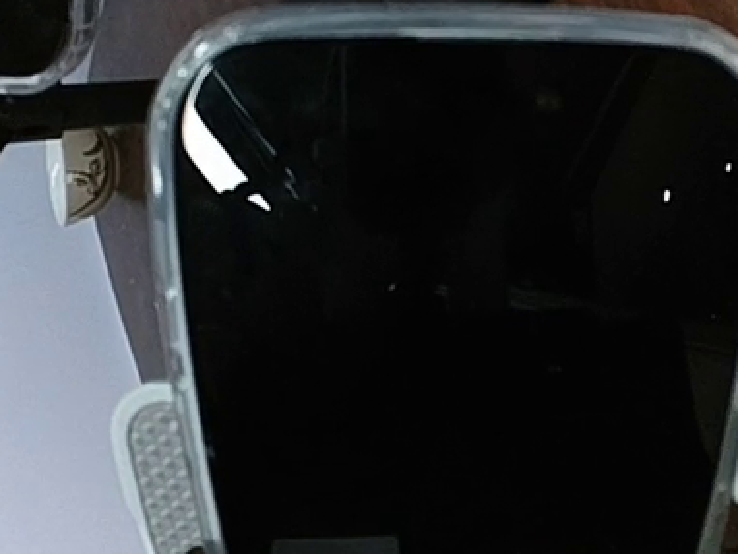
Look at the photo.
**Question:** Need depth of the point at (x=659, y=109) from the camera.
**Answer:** 0.065 m

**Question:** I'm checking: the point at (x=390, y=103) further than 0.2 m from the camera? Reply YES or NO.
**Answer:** NO

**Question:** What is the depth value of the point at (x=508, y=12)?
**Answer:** 0.064 m

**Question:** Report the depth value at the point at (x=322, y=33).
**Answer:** 0.065 m

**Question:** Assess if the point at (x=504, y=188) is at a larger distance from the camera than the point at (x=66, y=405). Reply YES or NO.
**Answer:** NO

